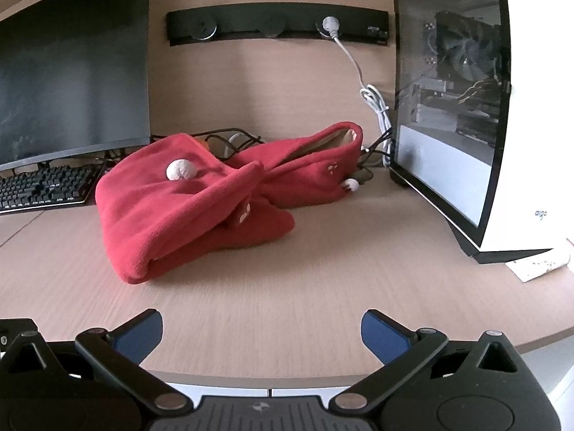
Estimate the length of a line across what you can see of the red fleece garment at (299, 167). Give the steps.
True size ~ 10.6 cm
Endpoints: (292, 139), (310, 205)
Apparent size = sqrt((310 - 292)**2 + (205 - 139)**2) = 68 px
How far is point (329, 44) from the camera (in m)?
0.474
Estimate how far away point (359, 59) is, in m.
0.480
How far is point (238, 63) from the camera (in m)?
0.510
